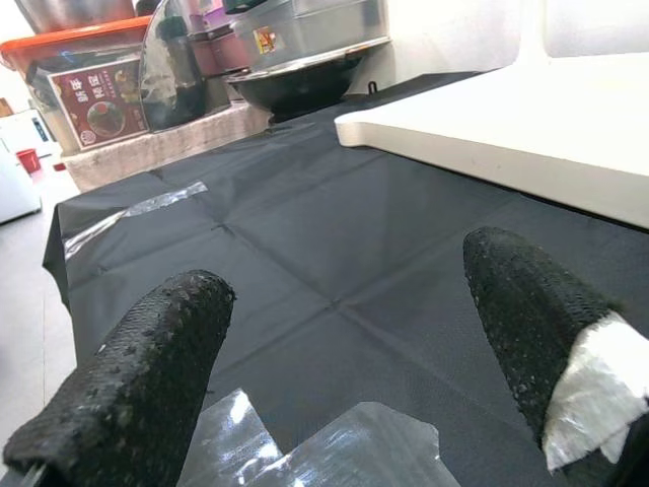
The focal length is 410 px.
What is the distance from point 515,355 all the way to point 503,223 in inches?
9.17

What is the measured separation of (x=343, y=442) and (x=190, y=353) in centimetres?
10.9

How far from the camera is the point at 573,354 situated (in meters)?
0.063

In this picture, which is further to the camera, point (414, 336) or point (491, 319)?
point (414, 336)

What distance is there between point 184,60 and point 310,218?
1.012m

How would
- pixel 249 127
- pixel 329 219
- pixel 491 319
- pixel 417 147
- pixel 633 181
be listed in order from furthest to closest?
pixel 249 127 > pixel 417 147 > pixel 329 219 > pixel 633 181 > pixel 491 319

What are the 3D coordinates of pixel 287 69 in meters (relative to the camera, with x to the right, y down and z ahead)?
(-0.089, -0.373, 0.909)

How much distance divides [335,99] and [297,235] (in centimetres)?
77.5

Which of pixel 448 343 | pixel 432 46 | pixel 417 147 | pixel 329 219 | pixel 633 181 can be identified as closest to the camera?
pixel 448 343

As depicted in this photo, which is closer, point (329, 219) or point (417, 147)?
point (329, 219)

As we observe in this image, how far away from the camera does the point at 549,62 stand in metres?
0.625

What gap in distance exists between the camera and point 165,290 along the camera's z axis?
0.084 meters

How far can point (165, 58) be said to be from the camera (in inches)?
44.16

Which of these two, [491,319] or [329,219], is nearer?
[491,319]

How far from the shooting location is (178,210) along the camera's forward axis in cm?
45.7

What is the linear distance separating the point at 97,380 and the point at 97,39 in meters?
1.226

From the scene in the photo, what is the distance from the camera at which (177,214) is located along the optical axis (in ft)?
1.468

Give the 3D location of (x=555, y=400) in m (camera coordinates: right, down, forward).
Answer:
(0.037, 0.026, 0.068)

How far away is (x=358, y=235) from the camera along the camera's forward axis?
1.049ft

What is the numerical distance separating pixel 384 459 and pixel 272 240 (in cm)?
21.4

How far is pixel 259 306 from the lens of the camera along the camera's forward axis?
0.853 ft

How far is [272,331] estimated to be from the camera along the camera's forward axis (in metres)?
0.237

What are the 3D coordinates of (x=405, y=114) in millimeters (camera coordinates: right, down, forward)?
(95, -154, 510)
